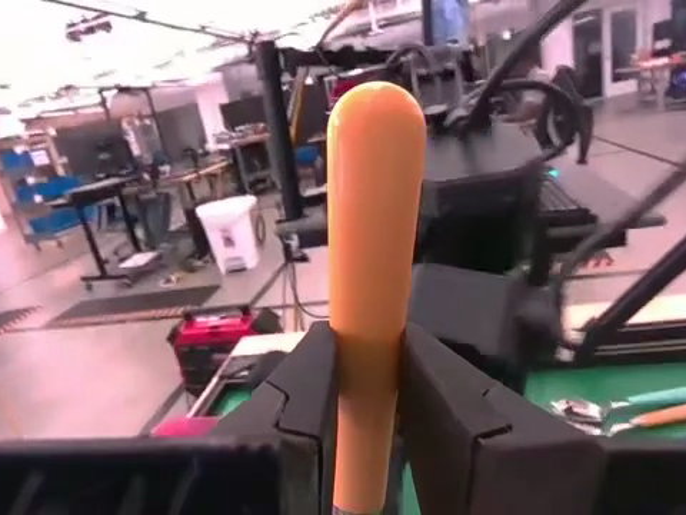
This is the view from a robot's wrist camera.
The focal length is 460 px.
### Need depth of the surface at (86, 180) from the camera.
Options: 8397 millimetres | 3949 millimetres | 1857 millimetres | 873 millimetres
3949 millimetres

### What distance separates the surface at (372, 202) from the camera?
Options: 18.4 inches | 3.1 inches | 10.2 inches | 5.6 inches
3.1 inches

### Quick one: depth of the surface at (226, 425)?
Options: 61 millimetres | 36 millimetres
61 millimetres

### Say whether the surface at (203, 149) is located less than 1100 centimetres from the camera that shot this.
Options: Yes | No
Yes

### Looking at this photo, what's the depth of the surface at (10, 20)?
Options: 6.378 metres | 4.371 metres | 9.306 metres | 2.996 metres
4.371 metres

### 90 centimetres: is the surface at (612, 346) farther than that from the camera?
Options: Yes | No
No

